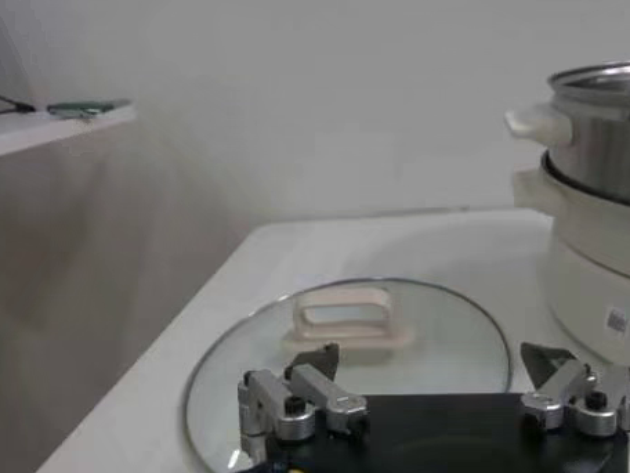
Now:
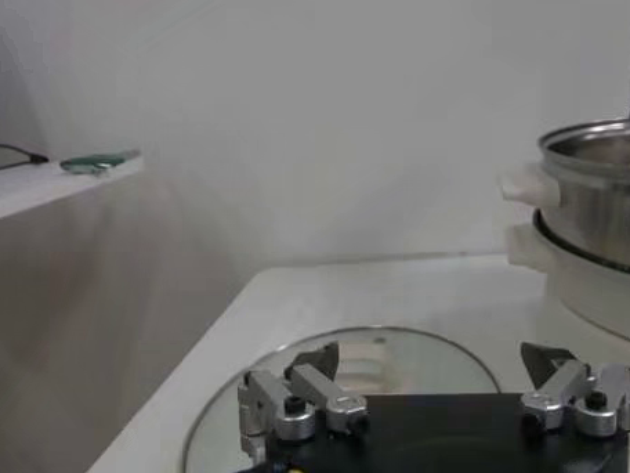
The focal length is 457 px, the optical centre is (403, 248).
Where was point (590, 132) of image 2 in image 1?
[603, 74]
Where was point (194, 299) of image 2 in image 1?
[192, 256]
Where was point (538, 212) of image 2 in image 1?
[546, 155]
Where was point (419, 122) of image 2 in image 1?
[421, 70]
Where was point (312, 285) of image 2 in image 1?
[312, 240]
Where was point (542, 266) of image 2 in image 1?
[549, 208]
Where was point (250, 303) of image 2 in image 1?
[249, 258]
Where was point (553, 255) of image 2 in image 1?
[561, 196]
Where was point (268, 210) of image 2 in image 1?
[266, 164]
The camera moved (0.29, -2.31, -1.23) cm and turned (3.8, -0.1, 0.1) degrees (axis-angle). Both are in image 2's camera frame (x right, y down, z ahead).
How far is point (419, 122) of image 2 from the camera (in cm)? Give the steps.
Same point in image 1: (421, 70)
Lens distortion: small
Without the rotation = (421, 70) rotated by (-3.8, 0.1, -0.1) degrees = (421, 104)
Parallax in y = 104 - 122 = -18 px
Pixels from centre = 104 - 248 = -144 px
Depth = (focal length · move down - pixels from centre · move ahead) / parallax = (457 · (-2.31) - (-144) · (-1.23)) / (-18) = (-1055.67 - 177.12) / (-18) = -1232.79 / (-18) = 68.5 cm
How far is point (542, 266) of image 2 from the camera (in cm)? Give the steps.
Same point in image 1: (549, 208)
Lens distortion: small
Without the rotation = (549, 208) rotated by (-3.8, 0.1, -0.1) degrees = (549, 238)
Parallax in y = 238 - 266 = -28 px
Pixels from centre = 238 - 248 = -10 px
Depth = (focal length · move down - pixels from centre · move ahead) / parallax = (457 · (-2.31) - (-10) · (-1.23)) / (-28) = (-1055.67 - 12.3) / (-28) = -1067.97 / (-28) = 38.1 cm
